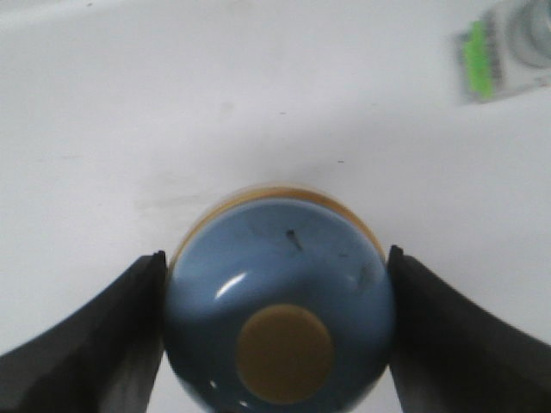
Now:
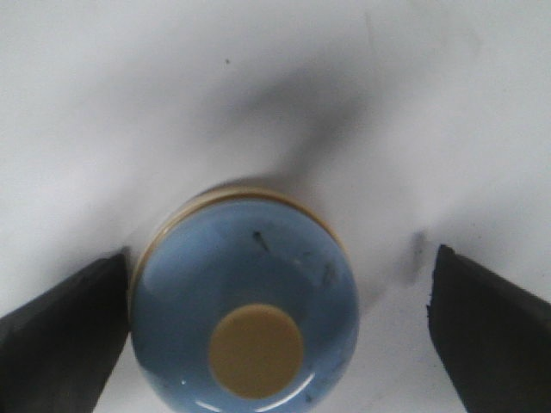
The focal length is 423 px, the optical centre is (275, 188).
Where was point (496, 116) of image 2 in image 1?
out of view
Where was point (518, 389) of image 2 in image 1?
on the gripper
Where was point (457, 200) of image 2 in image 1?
out of view
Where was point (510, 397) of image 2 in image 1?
on the gripper
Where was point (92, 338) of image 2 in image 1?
on the gripper
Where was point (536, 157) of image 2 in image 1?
out of view
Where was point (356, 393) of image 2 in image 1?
out of view
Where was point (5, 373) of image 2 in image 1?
on the gripper
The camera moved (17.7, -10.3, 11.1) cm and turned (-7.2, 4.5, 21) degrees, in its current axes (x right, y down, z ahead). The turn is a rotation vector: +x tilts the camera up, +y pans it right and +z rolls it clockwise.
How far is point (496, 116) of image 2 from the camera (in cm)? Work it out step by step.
Match in image 1: out of view, so can't triangulate
Estimated depth ≈ 12.1 cm
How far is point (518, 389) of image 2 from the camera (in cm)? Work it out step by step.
Match in image 1: it moves with the camera, so can't triangulate
Estimated depth ≈ 8.0 cm
